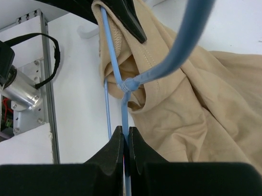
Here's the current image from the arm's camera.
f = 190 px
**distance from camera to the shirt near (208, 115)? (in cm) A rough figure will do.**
31 centimeters

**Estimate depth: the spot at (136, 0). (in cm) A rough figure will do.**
22 centimeters

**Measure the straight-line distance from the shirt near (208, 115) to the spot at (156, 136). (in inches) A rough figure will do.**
4 inches

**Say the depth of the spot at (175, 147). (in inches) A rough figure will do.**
11 inches

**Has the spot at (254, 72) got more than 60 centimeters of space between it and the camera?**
No

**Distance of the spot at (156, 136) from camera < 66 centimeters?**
Yes

